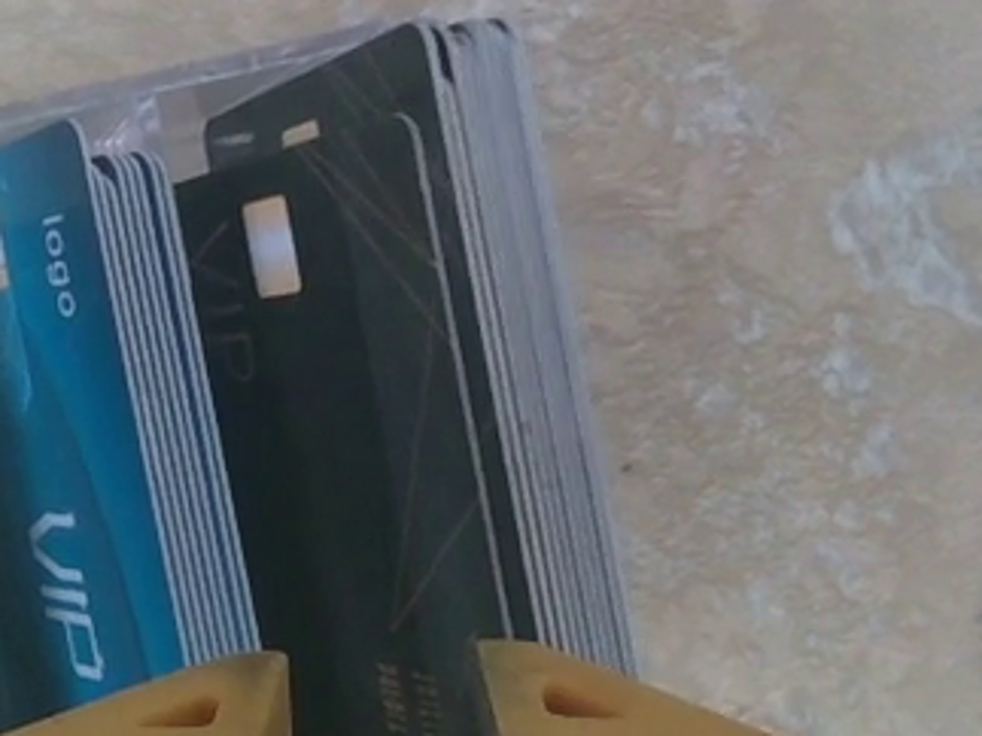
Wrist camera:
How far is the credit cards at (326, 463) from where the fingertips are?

3.7 centimetres

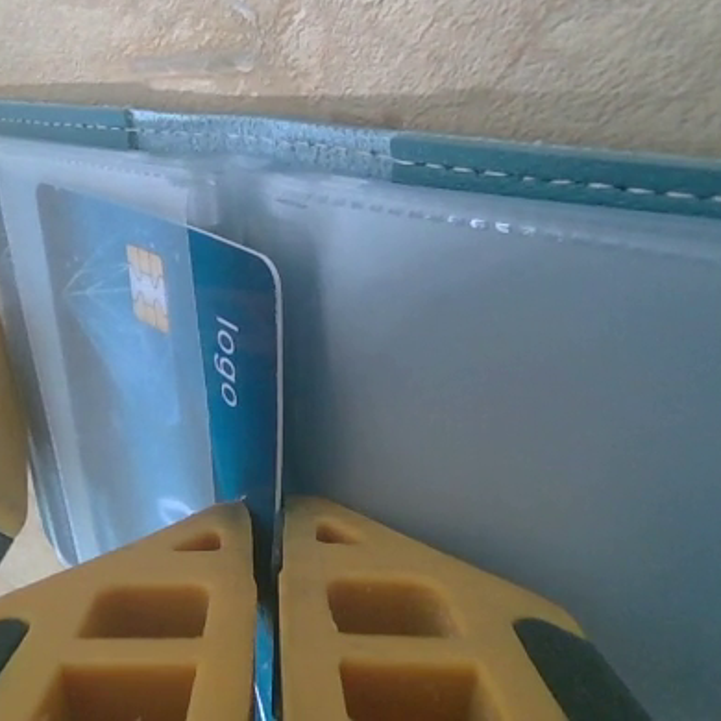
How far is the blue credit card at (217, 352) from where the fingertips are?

2.5 centimetres

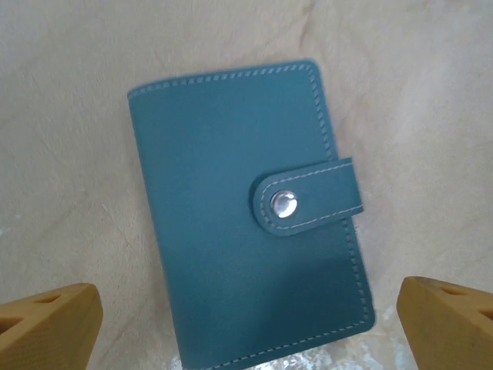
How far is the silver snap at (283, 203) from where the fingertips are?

3.3 centimetres

